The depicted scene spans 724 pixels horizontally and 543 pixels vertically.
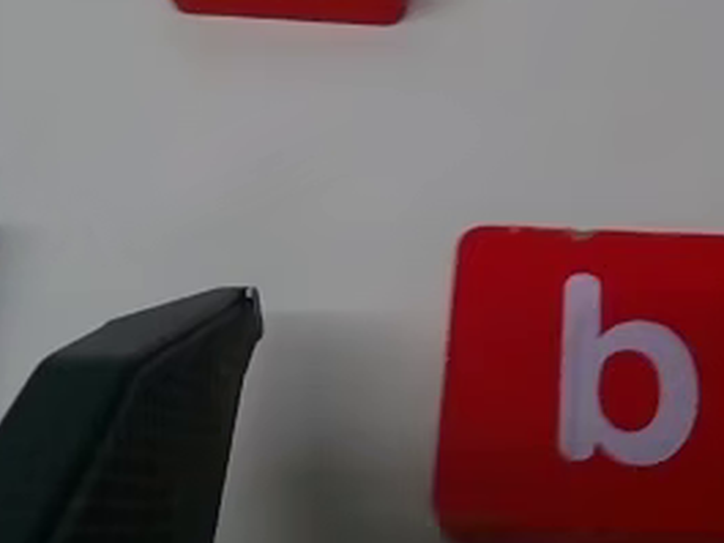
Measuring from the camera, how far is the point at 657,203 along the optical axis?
12.5 cm

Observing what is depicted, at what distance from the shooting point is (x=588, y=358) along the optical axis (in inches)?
4.03

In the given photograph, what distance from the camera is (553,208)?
127 millimetres

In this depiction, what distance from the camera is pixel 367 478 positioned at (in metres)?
0.112

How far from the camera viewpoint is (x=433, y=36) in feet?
0.472

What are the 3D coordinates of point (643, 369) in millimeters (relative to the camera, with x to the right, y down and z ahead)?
(27, 9, 101)

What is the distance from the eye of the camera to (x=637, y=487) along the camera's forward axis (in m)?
0.097

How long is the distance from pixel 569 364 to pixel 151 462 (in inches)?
1.65

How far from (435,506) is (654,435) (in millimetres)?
21

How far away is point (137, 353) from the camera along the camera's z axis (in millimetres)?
79

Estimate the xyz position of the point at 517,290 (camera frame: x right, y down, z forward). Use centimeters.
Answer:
(1.5, 0.2, 10.6)

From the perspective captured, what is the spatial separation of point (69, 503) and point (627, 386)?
54 mm

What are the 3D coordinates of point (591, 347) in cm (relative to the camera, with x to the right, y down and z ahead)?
(2.2, 0.7, 10.3)

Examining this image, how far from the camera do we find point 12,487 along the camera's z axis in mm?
68

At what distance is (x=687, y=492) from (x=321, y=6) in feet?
0.258

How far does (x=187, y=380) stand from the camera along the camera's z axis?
0.279 feet
